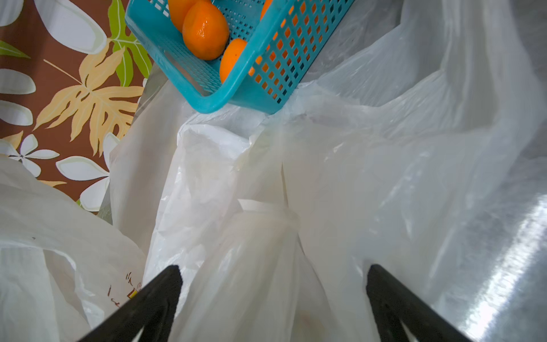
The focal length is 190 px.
### Report the depth value at the spot at (84, 43). A rough figure will do.
Approximately 424 millimeters

### The spot at (159, 53) or the spot at (483, 74): which one is farther away from the camera?
The spot at (159, 53)

### What's the distance to the spot at (315, 24) from the camera position? A rough figure will do.
Approximately 176 millimeters

### How much distance lies between the spot at (314, 87) and the spot at (393, 330), point to point? A rough figure will do.
Approximately 189 millimeters

### Could you work out the distance between the spot at (315, 24) and the spot at (84, 43)? A rough figure will do.
Approximately 537 millimeters

### Could you estimate how far the spot at (271, 95) is from the camera? A rough figure will do.
Approximately 193 millimeters

